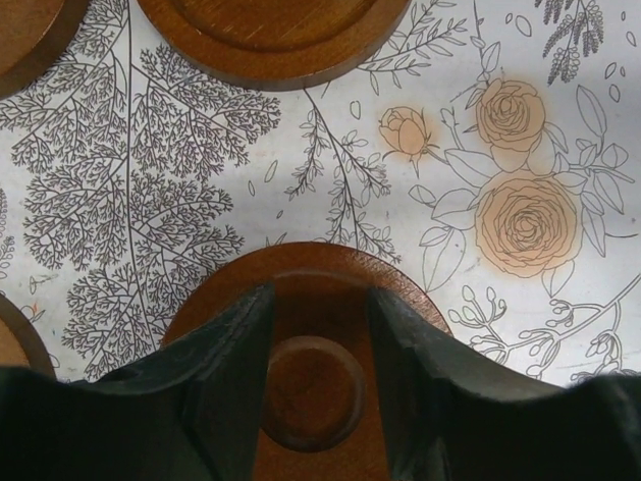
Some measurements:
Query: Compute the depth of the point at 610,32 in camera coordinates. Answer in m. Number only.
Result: 0.162
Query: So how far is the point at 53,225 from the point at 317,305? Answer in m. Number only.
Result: 0.105
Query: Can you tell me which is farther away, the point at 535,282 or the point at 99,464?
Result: point at 535,282
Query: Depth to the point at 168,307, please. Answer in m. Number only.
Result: 0.164
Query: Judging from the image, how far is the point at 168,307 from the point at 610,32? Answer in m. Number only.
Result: 0.196
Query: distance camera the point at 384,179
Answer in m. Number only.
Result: 0.163
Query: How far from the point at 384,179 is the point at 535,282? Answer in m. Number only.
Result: 0.068
